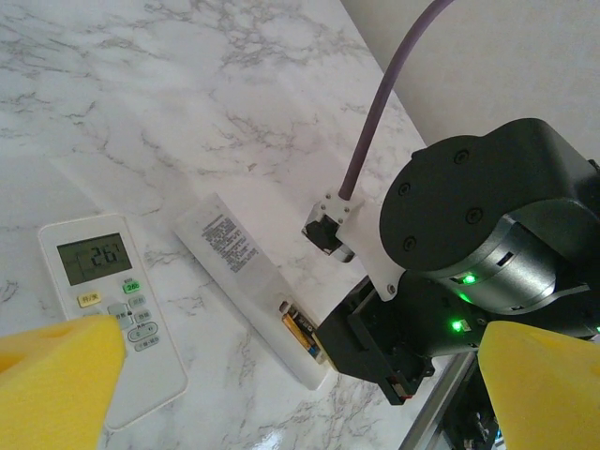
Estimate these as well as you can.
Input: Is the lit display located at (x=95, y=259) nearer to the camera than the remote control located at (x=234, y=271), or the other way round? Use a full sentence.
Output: Out of the remote control located at (x=234, y=271) and the lit display located at (x=95, y=259), closest to the camera is the lit display.
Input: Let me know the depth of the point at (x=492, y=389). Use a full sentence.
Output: The point at (x=492, y=389) sits 90 mm from the camera.
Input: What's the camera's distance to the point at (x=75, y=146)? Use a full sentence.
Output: From the lens, the point at (x=75, y=146) is about 270 mm away.
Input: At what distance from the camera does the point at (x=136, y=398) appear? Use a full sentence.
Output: The depth at the point at (x=136, y=398) is 218 mm.
